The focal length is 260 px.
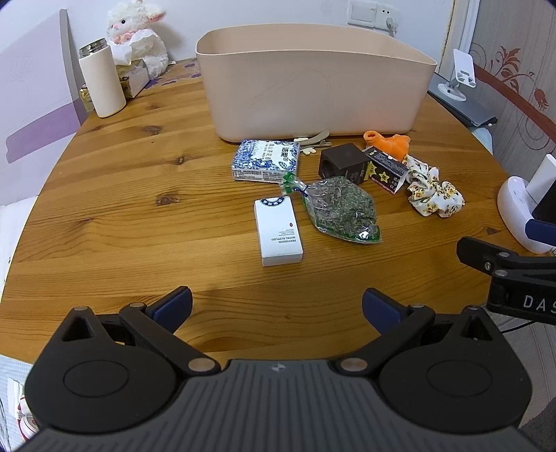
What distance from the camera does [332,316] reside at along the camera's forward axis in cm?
18.2

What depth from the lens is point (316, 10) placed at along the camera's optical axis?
0.53 m

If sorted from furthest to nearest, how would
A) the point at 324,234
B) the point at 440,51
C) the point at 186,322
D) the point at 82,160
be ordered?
the point at 440,51, the point at 82,160, the point at 324,234, the point at 186,322

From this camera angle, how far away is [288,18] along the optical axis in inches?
21.32

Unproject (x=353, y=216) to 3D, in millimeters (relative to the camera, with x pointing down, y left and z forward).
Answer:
(-9, -61, 209)

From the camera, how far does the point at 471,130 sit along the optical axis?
539mm

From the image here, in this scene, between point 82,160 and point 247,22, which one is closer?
point 82,160

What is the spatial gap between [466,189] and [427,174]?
0.08 metres

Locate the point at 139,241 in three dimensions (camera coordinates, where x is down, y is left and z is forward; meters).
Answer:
(0.014, 0.133, 0.221)

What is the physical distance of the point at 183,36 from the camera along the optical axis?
1.724 ft

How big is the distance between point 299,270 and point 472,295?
166 mm

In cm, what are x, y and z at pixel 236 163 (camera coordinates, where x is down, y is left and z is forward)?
(-6.3, 4.3, 25.3)

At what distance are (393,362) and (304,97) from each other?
0.27m

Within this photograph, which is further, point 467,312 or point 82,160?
point 82,160

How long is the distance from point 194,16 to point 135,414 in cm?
76.9

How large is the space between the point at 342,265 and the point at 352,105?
0.19m

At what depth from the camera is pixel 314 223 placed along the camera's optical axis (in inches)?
8.54

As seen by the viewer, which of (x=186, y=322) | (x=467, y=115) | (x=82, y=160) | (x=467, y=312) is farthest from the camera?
(x=467, y=115)

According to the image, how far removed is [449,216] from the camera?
0.24m

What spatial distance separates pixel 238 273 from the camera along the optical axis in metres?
0.20

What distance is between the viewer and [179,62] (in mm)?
561

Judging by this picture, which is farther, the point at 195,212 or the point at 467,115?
the point at 467,115

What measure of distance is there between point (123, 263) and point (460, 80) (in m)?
0.81
